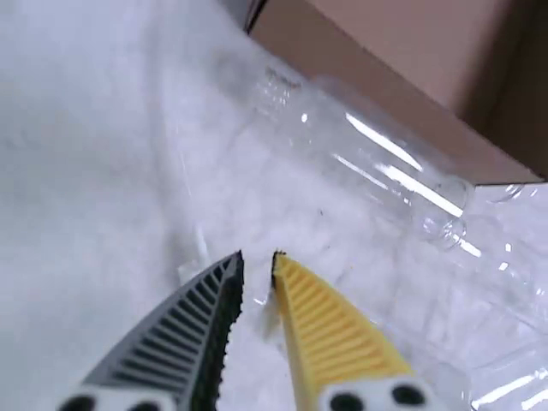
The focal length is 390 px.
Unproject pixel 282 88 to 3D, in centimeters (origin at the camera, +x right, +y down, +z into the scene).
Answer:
(0.4, -6.1, 20.0)

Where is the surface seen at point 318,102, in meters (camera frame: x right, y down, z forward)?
(0.023, -0.055, 0.205)

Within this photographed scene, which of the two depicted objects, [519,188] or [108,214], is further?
[519,188]

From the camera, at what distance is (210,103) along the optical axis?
190mm

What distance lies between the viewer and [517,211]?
240 mm

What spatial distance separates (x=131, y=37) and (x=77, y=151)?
0.059 metres

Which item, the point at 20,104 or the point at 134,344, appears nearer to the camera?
the point at 134,344

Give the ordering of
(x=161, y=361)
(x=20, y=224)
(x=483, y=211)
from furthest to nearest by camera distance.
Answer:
1. (x=483, y=211)
2. (x=20, y=224)
3. (x=161, y=361)

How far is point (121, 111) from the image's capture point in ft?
0.583

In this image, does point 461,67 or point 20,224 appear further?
point 461,67

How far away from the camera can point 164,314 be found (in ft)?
0.319

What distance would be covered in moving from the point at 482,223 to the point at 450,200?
0.026 m

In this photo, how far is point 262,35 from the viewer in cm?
18.8

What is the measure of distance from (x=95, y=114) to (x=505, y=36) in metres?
0.246

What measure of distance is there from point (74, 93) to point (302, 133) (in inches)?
4.28

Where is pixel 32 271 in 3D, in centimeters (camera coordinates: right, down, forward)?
(-10.4, 2.8, 16.6)

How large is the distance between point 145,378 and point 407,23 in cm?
22.7

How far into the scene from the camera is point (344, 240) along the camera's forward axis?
207 millimetres

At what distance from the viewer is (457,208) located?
228 mm

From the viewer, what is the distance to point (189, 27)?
188 millimetres

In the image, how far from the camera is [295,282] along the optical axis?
0.115 metres

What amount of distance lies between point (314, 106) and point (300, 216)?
5.9 cm

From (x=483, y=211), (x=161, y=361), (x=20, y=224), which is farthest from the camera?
(x=483, y=211)
